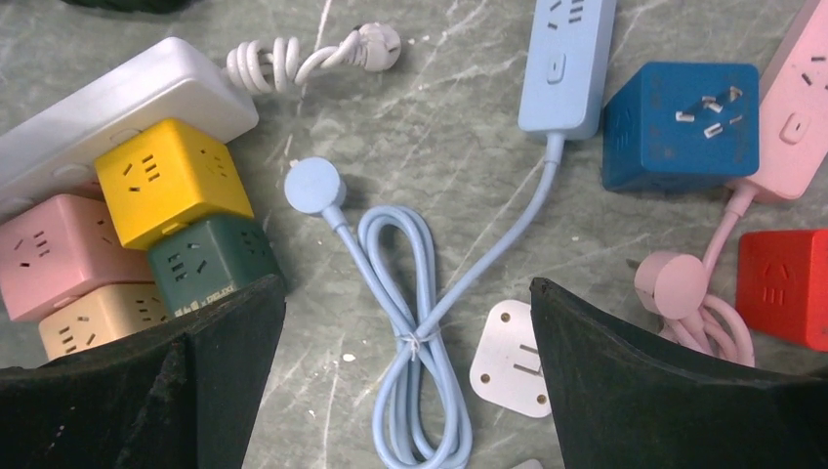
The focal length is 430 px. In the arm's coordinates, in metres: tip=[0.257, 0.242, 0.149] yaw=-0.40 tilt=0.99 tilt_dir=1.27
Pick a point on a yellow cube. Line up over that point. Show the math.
Yellow cube: at (168, 176)
Spot straight below the gripper: (446, 282)
Offset right in the picture ≈ -0.154 m
Offset up in the picture ≈ 0.061 m
Picture right, in the arm's axes = (cos(yaw), sin(yaw)) = (cos(-0.40), sin(-0.40)) = (0.921, -0.389)
Picture up, in the arm's axes = (-sin(yaw), cos(yaw)) = (0.389, 0.921)
Move = offset right × picture right + offset up × picture up = -0.154 × (0.921, -0.389) + 0.061 × (0.389, 0.921) = (-0.118, 0.116) m
Target = tip + move = (0.257, 0.242) + (-0.118, 0.116) = (0.139, 0.358) m
Distance to move = √((-0.118)² + 0.116²) = 0.165 m
Lined up to begin with (within 0.02 m)? 0.165 ≥ 0.02, so no
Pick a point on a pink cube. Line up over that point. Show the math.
Pink cube: at (64, 258)
Spot straight below the gripper: (446, 282)
Offset right in the picture ≈ -0.222 m
Offset up in the picture ≈ 0.015 m
Picture right, in the arm's axes = (cos(yaw), sin(yaw)) = (cos(-0.40), sin(-0.40)) = (0.921, -0.389)
Picture up, in the arm's axes = (-sin(yaw), cos(yaw)) = (0.389, 0.921)
Move = offset right × picture right + offset up × picture up = -0.222 × (0.921, -0.389) + 0.015 × (0.389, 0.921) = (-0.199, 0.100) m
Target = tip + move = (0.257, 0.242) + (-0.199, 0.100) = (0.058, 0.342) m
Distance to move = √((-0.199)² + 0.100²) = 0.223 m
Lined up to begin with (within 0.02 m)? 0.223 ≥ 0.02, so no
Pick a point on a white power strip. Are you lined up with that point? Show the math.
White power strip: at (168, 83)
Spot straight below the gripper: (446, 282)
Offset right in the picture ≈ -0.142 m
Offset up in the picture ≈ 0.108 m
Picture right, in the arm's axes = (cos(yaw), sin(yaw)) = (cos(-0.40), sin(-0.40)) = (0.921, -0.389)
Picture up, in the arm's axes = (-sin(yaw), cos(yaw)) = (0.389, 0.921)
Move = offset right × picture right + offset up × picture up = -0.142 × (0.921, -0.389) + 0.108 × (0.389, 0.921) = (-0.089, 0.155) m
Target = tip + move = (0.257, 0.242) + (-0.089, 0.155) = (0.168, 0.397) m
Distance to move = √((-0.089)² + 0.155²) = 0.179 m
Lined up (within 0.02 m)? 0.179 ≥ 0.02, so no
